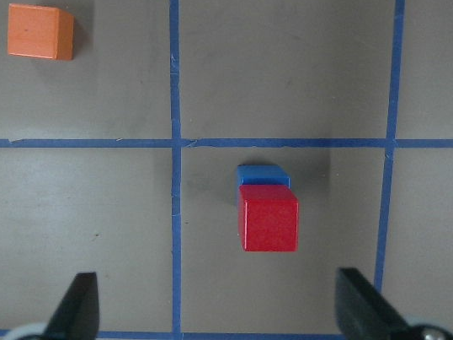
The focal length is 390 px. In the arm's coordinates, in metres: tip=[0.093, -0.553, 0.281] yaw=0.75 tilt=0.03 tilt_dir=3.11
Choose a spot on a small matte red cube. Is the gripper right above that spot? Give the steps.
Small matte red cube: pixel (266, 207)
Where the gripper would land: (201, 165)
Error right in the image: about 0.056 m
Error up in the image: about -0.022 m
Image right, in the arm's axes = (cos(yaw), sin(yaw)) = (cos(0.75), sin(0.75)) = (0.732, 0.682)
Image up, in the arm's axes = (-sin(yaw), cos(yaw)) = (-0.682, 0.732)
Move = error right * image right + error up * image up = 0.056 * (0.732, 0.682) + (-0.022) * (-0.682, 0.732) = (0.056, 0.022) m
Goal = tip + move = (0.093, -0.553) + (0.056, 0.022) = (0.149, -0.531) m
Length of the move = sqrt(0.056^2 + 0.022^2) = 0.060 m
Lined up (within 0.02 m)? 0.060 >= 0.02, so no
